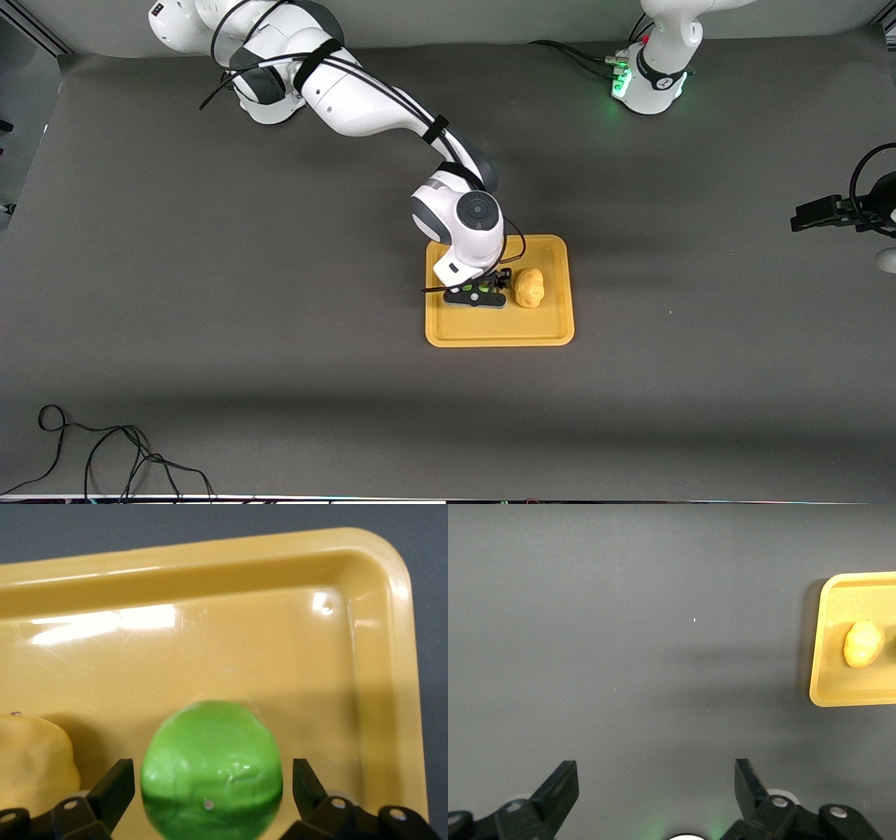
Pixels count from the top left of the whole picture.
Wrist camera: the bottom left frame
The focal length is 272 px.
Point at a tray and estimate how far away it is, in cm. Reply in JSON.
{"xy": [211, 570], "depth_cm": 15.2}
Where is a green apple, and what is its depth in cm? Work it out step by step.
Position in the image: (211, 766)
Endpoints: (141, 770), (282, 770)
Size in pixels = 282 - 141 = 141 px
Actual size ≈ 6.7 cm
Depth = focal length · actual size / size in pixels = 272 · 6.7 / 141 = 12.9 cm
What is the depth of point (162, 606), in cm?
18.2
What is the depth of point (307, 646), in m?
0.182
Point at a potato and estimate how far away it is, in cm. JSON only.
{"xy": [31, 764], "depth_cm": 14.3}
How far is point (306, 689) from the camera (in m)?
0.183
